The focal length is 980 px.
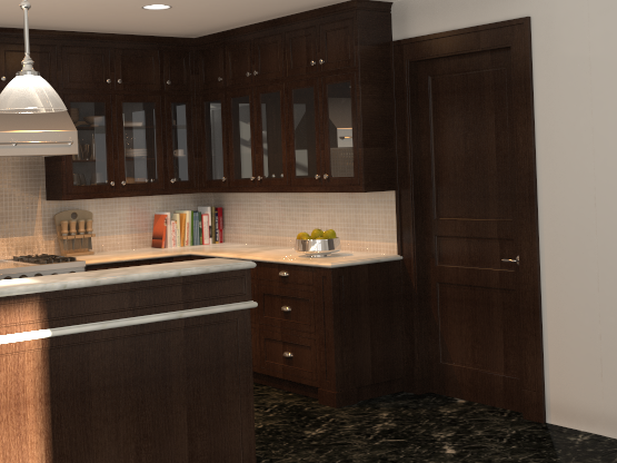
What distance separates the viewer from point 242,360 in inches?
180

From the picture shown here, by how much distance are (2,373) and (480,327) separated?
327cm

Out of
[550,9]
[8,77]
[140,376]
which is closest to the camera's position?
[140,376]

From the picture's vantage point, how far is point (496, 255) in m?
6.07

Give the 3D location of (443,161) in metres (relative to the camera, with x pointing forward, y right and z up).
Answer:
(6.35, 0.87, 0.45)

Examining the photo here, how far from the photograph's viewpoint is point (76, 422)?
407 centimetres

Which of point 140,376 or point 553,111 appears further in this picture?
point 553,111

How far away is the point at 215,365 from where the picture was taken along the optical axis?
4491mm

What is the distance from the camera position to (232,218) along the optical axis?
8.13 meters

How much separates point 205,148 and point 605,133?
11.6 ft

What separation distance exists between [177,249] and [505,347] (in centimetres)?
280

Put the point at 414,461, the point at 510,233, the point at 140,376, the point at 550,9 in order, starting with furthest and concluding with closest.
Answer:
the point at 510,233
the point at 550,9
the point at 414,461
the point at 140,376

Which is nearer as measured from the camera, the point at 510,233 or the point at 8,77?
the point at 510,233

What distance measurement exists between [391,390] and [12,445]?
3188 mm

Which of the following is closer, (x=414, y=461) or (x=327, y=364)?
(x=414, y=461)

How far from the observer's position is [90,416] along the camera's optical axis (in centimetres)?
411

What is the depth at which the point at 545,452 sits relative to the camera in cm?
519

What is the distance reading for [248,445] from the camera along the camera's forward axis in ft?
15.1

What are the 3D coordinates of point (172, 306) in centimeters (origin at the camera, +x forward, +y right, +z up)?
(433, -60, -33)

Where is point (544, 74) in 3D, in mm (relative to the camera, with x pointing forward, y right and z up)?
(5561, 1338, 895)

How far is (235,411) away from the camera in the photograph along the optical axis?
15.0 feet

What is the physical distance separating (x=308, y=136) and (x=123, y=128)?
62.3 inches

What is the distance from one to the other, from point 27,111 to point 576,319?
3.16 m
